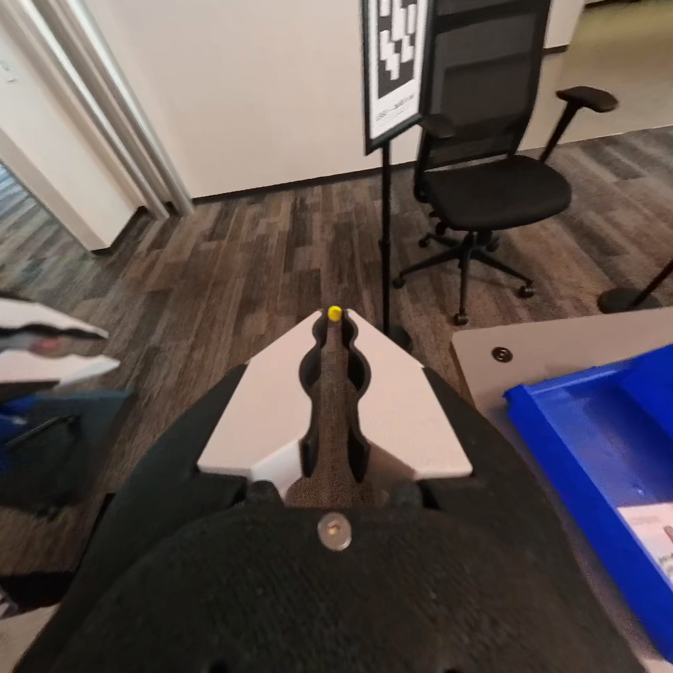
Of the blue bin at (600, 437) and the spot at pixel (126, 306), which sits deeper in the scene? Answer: The spot at pixel (126, 306)
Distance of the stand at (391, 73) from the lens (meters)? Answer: Approximately 0.576 m
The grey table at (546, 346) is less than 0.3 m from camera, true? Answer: No
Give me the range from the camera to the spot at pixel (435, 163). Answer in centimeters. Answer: Approximately 130.2 cm
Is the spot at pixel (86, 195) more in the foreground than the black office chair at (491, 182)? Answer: No
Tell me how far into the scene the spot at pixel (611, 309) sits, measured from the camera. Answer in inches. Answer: Approximately 51.6 in
